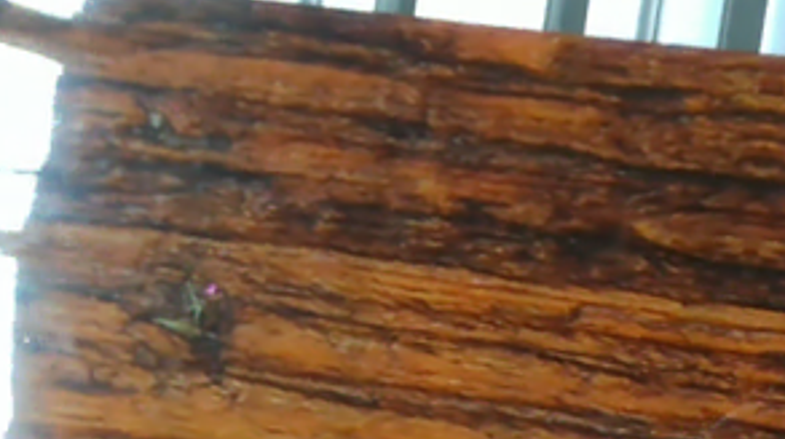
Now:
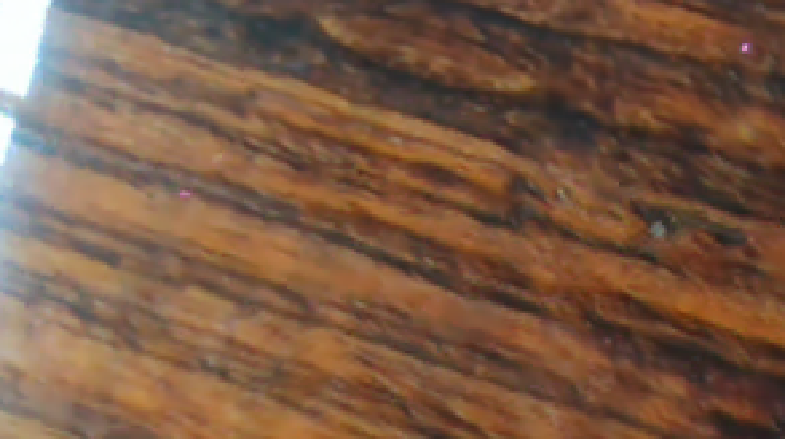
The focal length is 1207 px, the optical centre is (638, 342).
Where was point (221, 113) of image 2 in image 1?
[546, 337]
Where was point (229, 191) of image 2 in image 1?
[570, 415]
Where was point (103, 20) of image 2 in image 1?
[403, 260]
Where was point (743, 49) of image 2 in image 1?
out of view
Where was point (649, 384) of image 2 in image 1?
out of view
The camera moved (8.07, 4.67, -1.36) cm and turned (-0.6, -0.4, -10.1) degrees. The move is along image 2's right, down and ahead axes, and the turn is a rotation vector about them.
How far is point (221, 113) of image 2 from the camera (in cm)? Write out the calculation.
In image 1: (546, 337)
Lens distortion: small
With the camera's turn undone = (546, 337) rotated by (0.6, 0.4, 10.1) degrees = (558, 309)
Disparity in x = 558 - 221 = 337 px
Pixels from centre = 558 - 638 = -80 px
Depth = (focal length * move right - pixels from centre * move ahead) / disparity = (1207 * 8.07 - (-80) * (-1.36)) / 337 = (9740.49 - 108.8) / 337 = 9631.69 / 337 = 28.6 cm
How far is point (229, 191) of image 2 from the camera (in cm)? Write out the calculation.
In image 1: (570, 415)
Lens distortion: small
With the camera's turn undone = (570, 415) rotated by (0.6, 0.4, 10.1) degrees = (568, 390)
Disparity in x = 568 - 229 = 339 px
Pixels from centre = 568 - 638 = -70 px
Depth = (focal length * move right - pixels from centre * move ahead) / disparity = (1207 * 8.07 - (-70) * (-1.36)) / 339 = (9740.49 - 95.2) / 339 = 9645.29 / 339 = 28.5 cm
